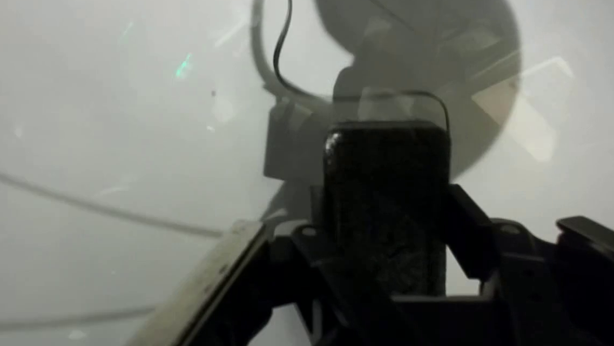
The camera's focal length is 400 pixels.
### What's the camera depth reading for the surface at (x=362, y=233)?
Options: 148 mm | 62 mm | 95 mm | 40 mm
148 mm

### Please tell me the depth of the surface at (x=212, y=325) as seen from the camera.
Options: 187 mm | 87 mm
87 mm

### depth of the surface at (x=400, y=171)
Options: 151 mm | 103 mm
151 mm

